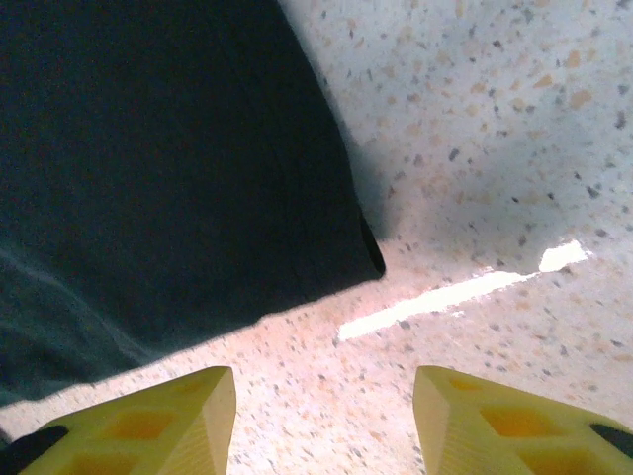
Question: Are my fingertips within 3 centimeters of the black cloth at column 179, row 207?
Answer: no

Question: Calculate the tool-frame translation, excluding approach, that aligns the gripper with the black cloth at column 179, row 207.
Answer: left by 4.9 centimeters and up by 2.5 centimeters

